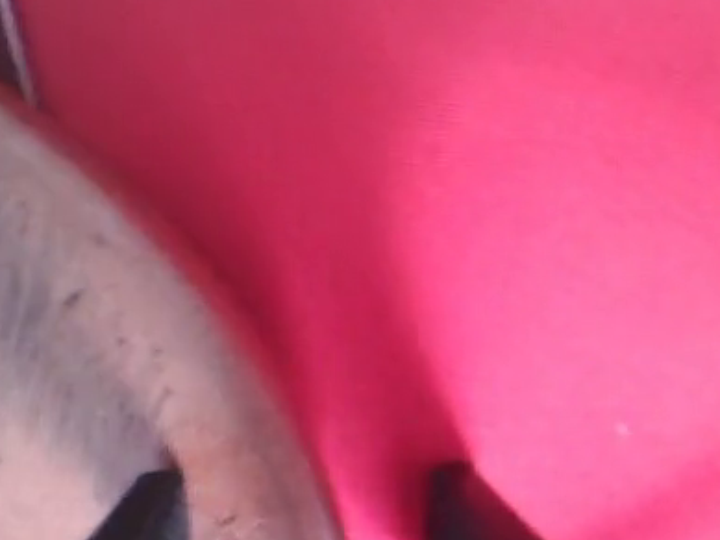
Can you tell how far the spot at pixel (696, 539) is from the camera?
11.4cm
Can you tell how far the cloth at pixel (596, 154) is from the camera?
9.6cm
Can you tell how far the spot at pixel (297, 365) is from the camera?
11.9cm
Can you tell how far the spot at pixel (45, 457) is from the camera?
12.6cm
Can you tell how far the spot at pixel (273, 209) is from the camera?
10.9cm
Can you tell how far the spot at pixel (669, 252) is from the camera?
9.9cm
